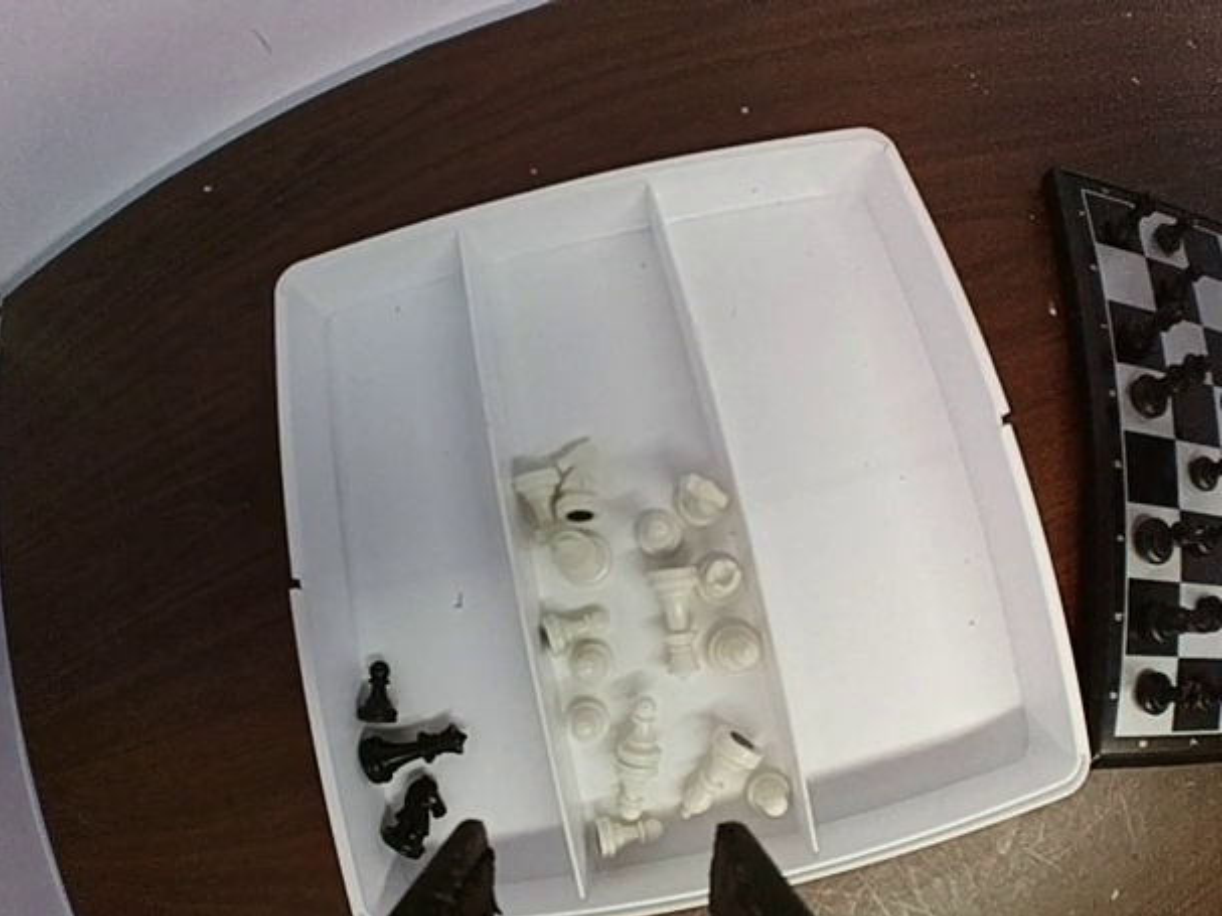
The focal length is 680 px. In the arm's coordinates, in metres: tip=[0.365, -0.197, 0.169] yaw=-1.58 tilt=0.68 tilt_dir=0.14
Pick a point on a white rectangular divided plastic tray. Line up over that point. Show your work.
White rectangular divided plastic tray: pixel (745, 317)
Going straight down, the gripper lands at: (647, 749)
Error right in the image ≈ 0.042 m
Error up in the image ≈ 0.170 m
Image right, in the arm's axes = (cos(yaw), sin(yaw)) = (cos(-1.58), sin(-1.58)) = (-0.009, -1.000)
Image up, in the arm's axes = (-sin(yaw), cos(yaw)) = (1.000, -0.009)
Move = error right × image right + error up × image up = 0.042 × (-0.009, -1.000) + 0.170 × (1.000, -0.009) = (0.170, -0.044) m
Target = tip + move = (0.365, -0.197) + (0.170, -0.044) = (0.535, -0.241) m
Length of the move = √(0.170² + (-0.044)²) = 0.176 m
Lined up to begin with (within 0.02 m)? 0.176 ≥ 0.02, so no
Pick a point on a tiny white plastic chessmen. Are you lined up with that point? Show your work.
Tiny white plastic chessmen: pixel (701, 502)
Going straight down, the gripper lands at: (647, 749)
Error right in the image ≈ 0.020 m
Error up in the image ≈ 0.087 m
Image right, in the arm's axes = (cos(yaw), sin(yaw)) = (cos(-1.58), sin(-1.58)) = (-0.009, -1.000)
Image up, in the arm's axes = (-sin(yaw), cos(yaw)) = (1.000, -0.009)
Move = error right × image right + error up × image up = 0.020 × (-0.009, -1.000) + 0.087 × (1.000, -0.009) = (0.087, -0.021) m
Target = tip + move = (0.365, -0.197) + (0.087, -0.021) = (0.452, -0.218) m
Length of the move = √(0.087² + (-0.021)²) = 0.089 m
Lined up (within 0.02 m)? 0.089 ≥ 0.02, so no
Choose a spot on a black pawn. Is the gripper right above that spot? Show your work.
Black pawn: pixel (405, 834)
Going straight down, the gripper lands at: (647, 749)
Error right in the image ≈ -0.091 m
Error up in the image ≈ -0.038 m
Image right, in the arm's axes = (cos(yaw), sin(yaw)) = (cos(-1.58), sin(-1.58)) = (-0.009, -1.000)
Image up, in the arm's axes = (-sin(yaw), cos(yaw)) = (1.000, -0.009)
Move = error right × image right + error up × image up = -0.091 × (-0.009, -1.000) + (-0.038) × (1.000, -0.009) = (-0.037, 0.091) m
Target = tip + move = (0.365, -0.197) + (-0.037, 0.091) = (0.328, -0.106) m
Length of the move = √((-0.037)² + 0.091²) = 0.098 m
Lined up (within 0.02 m)? 0.098 ≥ 0.02, so no
